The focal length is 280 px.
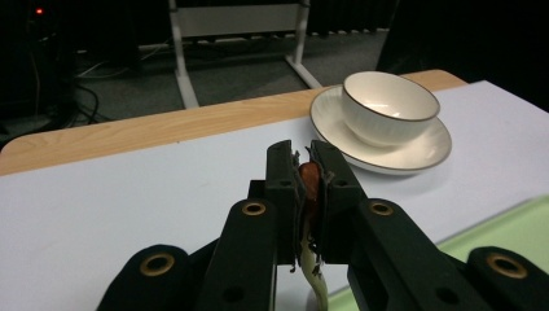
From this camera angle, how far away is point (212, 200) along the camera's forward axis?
11.40 inches

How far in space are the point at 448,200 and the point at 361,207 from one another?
11.95 inches

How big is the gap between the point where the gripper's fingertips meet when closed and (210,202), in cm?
19.4

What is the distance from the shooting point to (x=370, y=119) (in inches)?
12.33

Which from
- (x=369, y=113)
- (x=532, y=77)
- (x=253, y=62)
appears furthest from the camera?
(x=253, y=62)

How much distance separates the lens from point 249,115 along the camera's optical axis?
0.44m

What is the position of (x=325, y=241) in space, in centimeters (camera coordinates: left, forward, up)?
(-1.6, 8.5, -2.6)

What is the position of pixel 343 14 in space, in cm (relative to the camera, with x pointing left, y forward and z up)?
(-56.8, 224.8, 113.0)

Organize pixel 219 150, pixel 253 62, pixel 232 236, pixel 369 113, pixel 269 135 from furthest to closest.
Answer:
pixel 253 62 → pixel 269 135 → pixel 219 150 → pixel 369 113 → pixel 232 236

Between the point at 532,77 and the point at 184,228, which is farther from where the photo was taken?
the point at 532,77

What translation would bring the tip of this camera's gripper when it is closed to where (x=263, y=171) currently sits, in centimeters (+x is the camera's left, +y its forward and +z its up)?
(2.2, 21.3, -1.3)

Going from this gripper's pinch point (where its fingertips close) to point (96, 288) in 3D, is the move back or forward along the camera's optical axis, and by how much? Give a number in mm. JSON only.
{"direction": "forward", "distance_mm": 105}

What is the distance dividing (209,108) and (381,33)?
259.0 cm

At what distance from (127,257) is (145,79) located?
5.295 ft

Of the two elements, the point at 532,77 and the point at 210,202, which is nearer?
the point at 210,202

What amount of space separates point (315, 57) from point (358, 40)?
597 millimetres

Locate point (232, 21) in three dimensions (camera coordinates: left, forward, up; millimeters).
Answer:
(236, 1612, 772)

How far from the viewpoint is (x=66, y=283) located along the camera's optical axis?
0.718 feet

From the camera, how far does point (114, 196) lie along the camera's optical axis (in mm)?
283

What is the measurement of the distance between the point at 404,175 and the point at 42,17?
1.76m

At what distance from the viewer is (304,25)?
1.72m

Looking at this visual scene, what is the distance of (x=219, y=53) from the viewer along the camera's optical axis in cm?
192.9

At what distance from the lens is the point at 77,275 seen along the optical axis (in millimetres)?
224

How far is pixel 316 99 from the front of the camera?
1.282 ft

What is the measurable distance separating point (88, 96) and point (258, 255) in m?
1.74

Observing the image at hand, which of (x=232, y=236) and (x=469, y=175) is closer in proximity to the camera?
(x=232, y=236)

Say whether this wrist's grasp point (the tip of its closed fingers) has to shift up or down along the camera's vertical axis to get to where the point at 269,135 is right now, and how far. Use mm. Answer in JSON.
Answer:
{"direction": "up", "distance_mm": 33}
